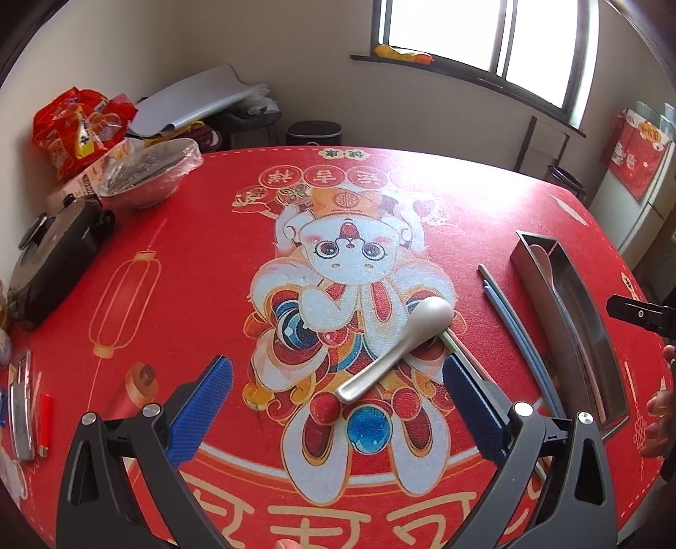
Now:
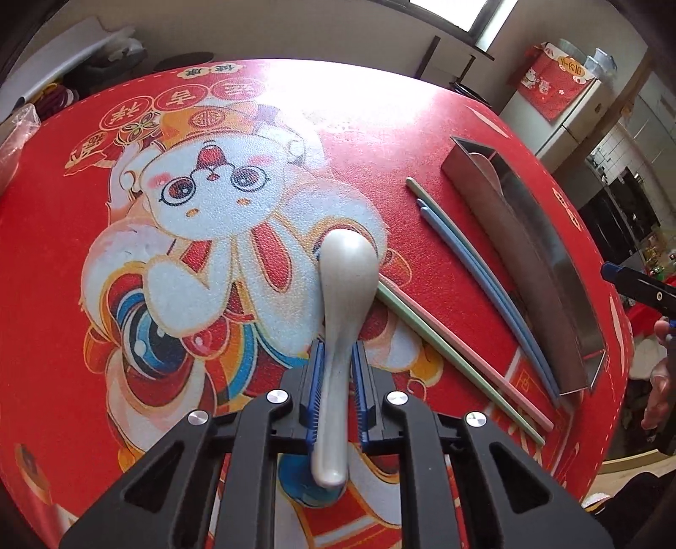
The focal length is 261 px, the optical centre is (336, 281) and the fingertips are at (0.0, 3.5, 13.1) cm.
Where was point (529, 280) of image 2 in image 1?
[561, 350]
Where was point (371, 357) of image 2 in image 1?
[425, 370]
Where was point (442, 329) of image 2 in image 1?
[479, 367]
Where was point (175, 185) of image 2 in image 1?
[325, 245]
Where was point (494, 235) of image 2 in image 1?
[541, 313]
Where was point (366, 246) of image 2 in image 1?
[446, 308]
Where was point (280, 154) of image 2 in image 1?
[395, 238]
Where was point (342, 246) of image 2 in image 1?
[429, 305]
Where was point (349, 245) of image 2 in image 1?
[433, 305]
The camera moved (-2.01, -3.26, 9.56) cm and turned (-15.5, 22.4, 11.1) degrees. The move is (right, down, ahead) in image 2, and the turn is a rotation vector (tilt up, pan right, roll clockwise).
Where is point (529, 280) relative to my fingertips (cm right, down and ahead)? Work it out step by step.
Same point in image 1: (561, 350)
Lens distortion: too large to triangulate
Depth by eye ≈ 18.2 cm
Right of the camera ≈ 16.9 cm
Down from the camera ≈ -0.1 cm
From the fingertips = (right, down, depth) − fingertips = (16.9, -0.1, 18.2) − (0.0, 3.5, 13.1) = (16.9, -3.6, 5.1) cm
Between the fingers? no
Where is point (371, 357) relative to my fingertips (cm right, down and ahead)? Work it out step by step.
Same point in image 1: (425, 370)
Lens distortion: too large to triangulate
Depth by eye ≈ 13.7 cm
Right of the camera = (x − centre x) × depth / focal length = (371 − 336) × 13.7 / 261 = 1.8 cm
Down from the camera = (y − centre y) × depth / focal length = (357 − 281) × 13.7 / 261 = 4.0 cm
From the fingertips = (right, down, depth) − fingertips = (1.8, 4.0, 13.7) − (0.0, 3.5, 13.1) = (1.8, 0.5, 0.6) cm
Between the fingers? yes
